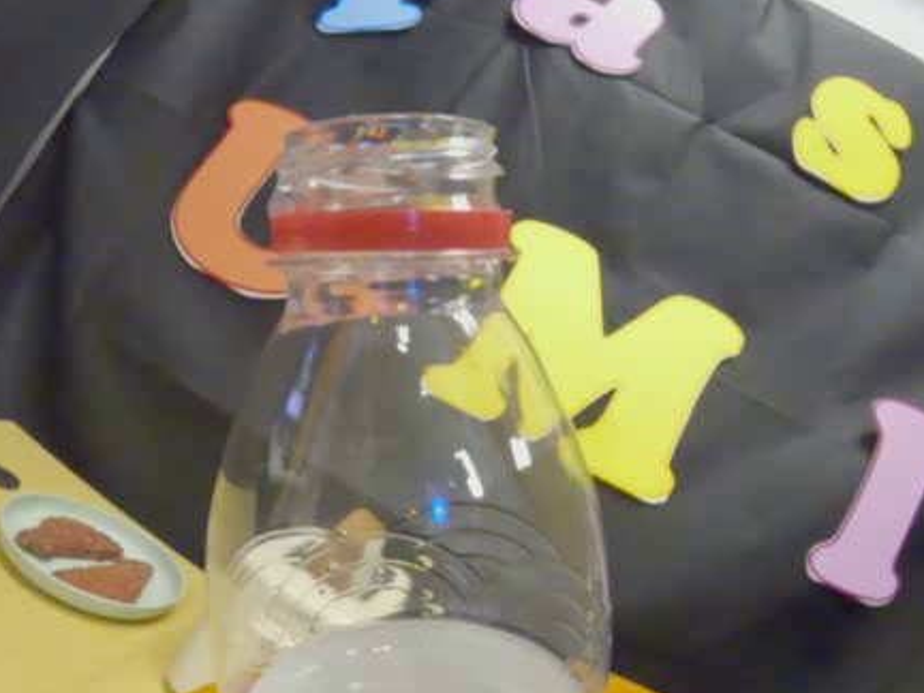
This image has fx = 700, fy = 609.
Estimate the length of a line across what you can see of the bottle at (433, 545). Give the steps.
Physical size ≈ 5.7 cm
Edge pixels: (208, 545), (602, 545)
Apparent size = 602 - 208 = 394 px
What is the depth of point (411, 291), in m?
0.09
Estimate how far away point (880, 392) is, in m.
0.80
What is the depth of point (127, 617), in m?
0.55
